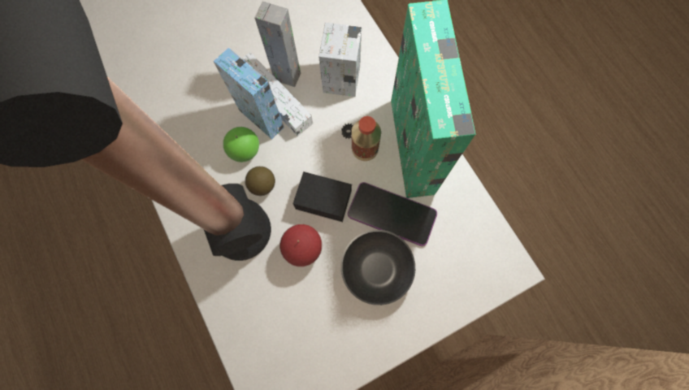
What's the camera depth reading for the bowl near x=378, y=267 (inches)? Number only.
Answer:
31.7
Tell me the distance from the viewpoint to the box near x=249, y=93. Answer in inches. Number only.
Answer:
28.0
How far away does the spot at x=146, y=254 sit from the point where this was shot (inches)? Number only.
Answer:
57.2
what is distance of the spot at x=361, y=294 to the camera
Answer in inches. Number only.
Answer:
30.6
How long would a straight line from the bowl near x=378, y=267 to the box near x=249, y=93 be (inches)? Number only.
Answer:
14.9
